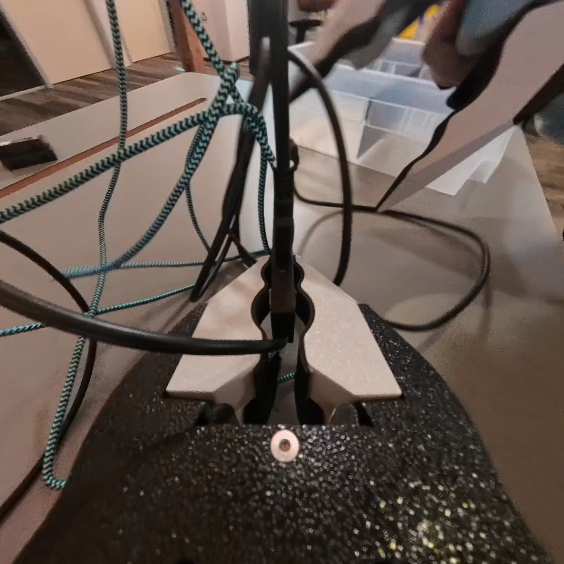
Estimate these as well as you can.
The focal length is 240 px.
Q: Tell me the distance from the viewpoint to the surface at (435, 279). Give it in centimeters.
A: 21
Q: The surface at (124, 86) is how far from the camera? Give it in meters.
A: 0.17
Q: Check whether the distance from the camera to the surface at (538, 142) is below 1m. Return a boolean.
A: false
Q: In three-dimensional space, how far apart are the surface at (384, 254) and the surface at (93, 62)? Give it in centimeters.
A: 471
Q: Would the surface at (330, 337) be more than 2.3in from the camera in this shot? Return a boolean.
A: true
